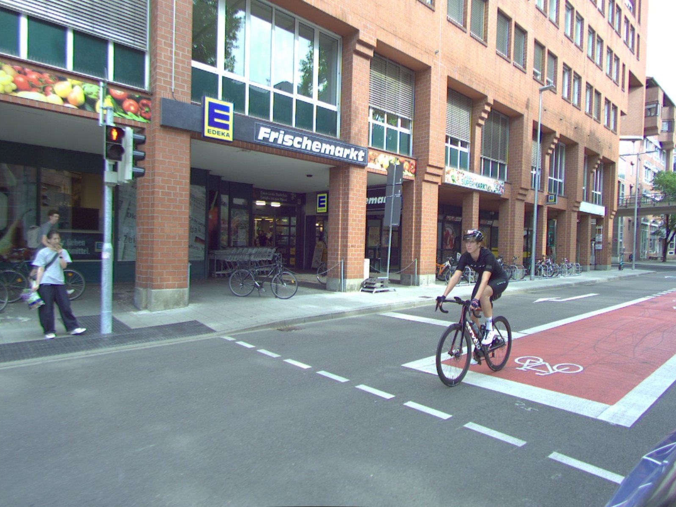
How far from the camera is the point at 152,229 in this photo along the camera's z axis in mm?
8565

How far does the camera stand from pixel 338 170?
1252 centimetres

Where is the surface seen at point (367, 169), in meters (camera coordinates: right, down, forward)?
(0.90, -2.52, 13.06)

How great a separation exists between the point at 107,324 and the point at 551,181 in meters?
23.9

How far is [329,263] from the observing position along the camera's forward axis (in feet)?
42.1

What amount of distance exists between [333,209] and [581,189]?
19.1m

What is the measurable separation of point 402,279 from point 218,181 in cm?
749

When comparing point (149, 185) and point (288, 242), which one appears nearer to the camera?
point (149, 185)

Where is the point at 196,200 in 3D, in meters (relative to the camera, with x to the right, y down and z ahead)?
(-4.63, -1.64, 13.44)

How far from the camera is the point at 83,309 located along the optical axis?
8.33 metres

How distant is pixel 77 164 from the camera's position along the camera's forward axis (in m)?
11.1

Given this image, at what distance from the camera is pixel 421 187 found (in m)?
14.9

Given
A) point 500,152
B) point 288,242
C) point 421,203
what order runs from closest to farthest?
point 421,203, point 500,152, point 288,242

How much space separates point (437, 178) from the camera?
15.3 meters

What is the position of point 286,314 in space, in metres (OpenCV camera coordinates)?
(-1.07, 1.19, 8.54)

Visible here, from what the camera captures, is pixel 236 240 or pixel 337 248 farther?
pixel 236 240

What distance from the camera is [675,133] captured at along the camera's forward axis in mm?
58397

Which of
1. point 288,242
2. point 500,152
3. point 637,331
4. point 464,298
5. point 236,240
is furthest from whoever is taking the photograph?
point 288,242

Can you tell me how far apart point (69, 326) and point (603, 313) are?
1133 centimetres

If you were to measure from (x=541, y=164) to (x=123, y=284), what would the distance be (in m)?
20.9

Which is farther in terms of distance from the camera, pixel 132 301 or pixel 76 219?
pixel 76 219

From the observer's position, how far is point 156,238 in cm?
852

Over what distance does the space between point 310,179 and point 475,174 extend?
6.90m
